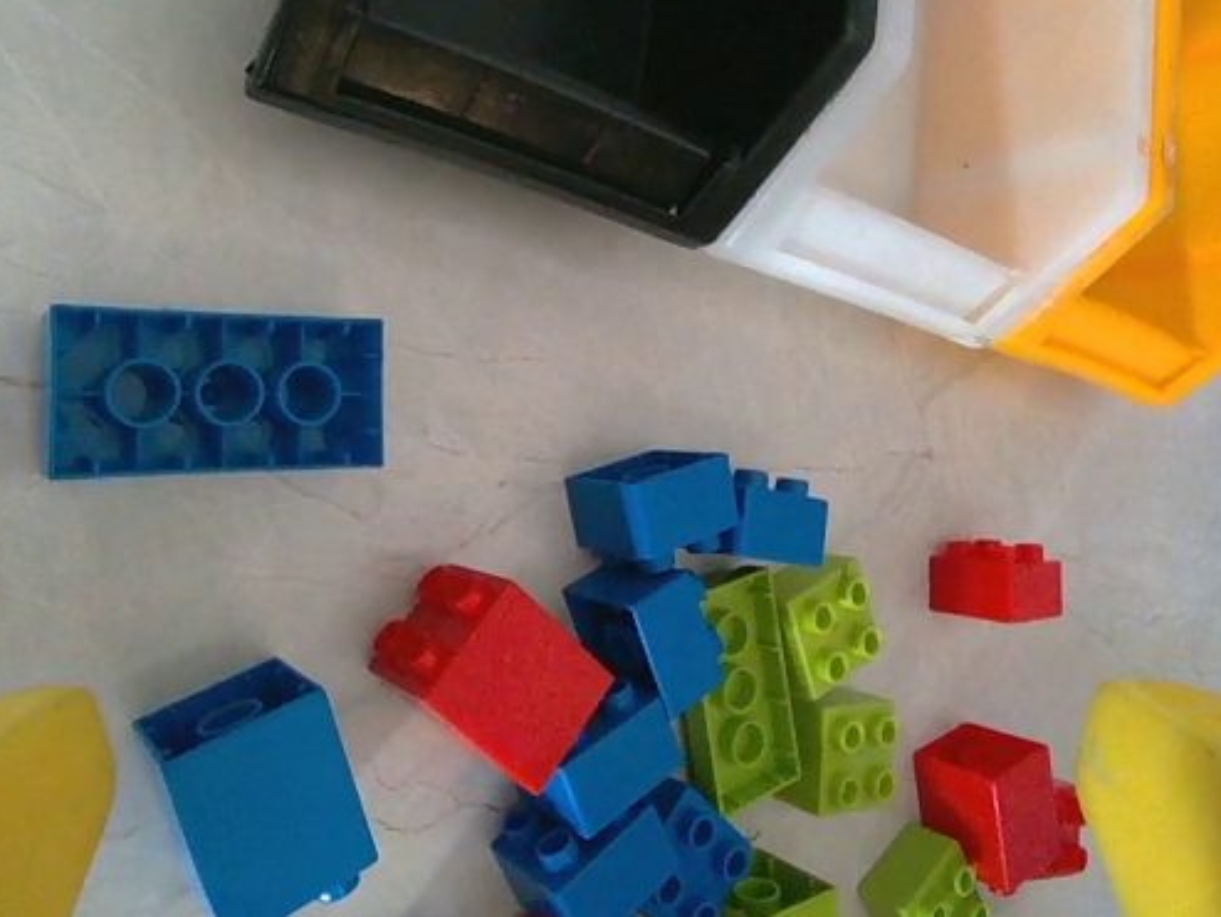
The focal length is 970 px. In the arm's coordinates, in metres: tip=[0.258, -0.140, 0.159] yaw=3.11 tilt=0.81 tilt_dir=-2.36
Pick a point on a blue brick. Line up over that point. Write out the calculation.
Blue brick: pixel (248, 750)
Where the gripper would land: (200, 590)
Error right in the image ≈ 0.001 m
Error up in the image ≈ -0.026 m
Image right, in the arm's axes = (cos(yaw), sin(yaw)) = (cos(3.11), sin(3.11)) = (-1.000, 0.032)
Image up, in the arm's axes = (-sin(yaw), cos(yaw)) = (-0.032, -1.000)
Move = error right × image right + error up × image up = 0.001 × (-1.000, 0.032) + (-0.026) × (-0.032, -1.000) = (0.000, 0.026) m
Target = tip + move = (0.258, -0.140) + (0.000, 0.026) = (0.258, -0.114) m
Length of the move = √(0.000² + 0.026²) = 0.026 m
Lined up already (within 0.02 m)? 0.026 ≥ 0.02, so no
